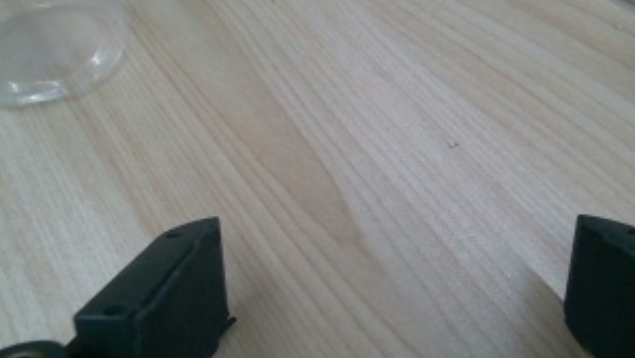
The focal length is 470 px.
**Pixel (432, 284) nearer to the lens than pixel (84, 63)? (yes/no)**
Yes

**I want to know how far pixel (320, 230) is from the camera. I need it in centimetres. Leave out the unit.**
11.1

**How far into the scene is pixel (196, 296), counting from the camera? I need it in centimetres. Leave out the unit.**
7.8

**Pixel (99, 101) is how far from the camera? I need it in centimetres. Leave out the unit.**
13.8

**What's the as-the-crow-flies distance from pixel (84, 63) to pixel (554, 138)? I need it in centimetres. Leave out the unit.**
13.5

